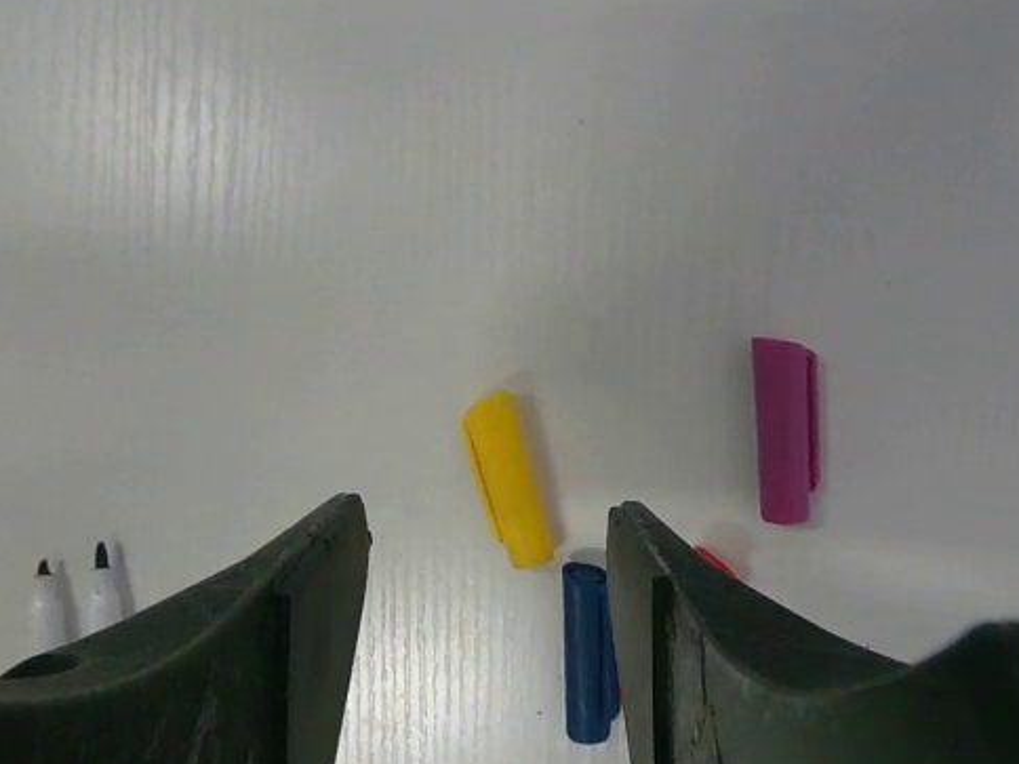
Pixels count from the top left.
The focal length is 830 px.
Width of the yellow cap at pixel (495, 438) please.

13 millimeters

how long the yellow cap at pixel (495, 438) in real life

41 millimeters

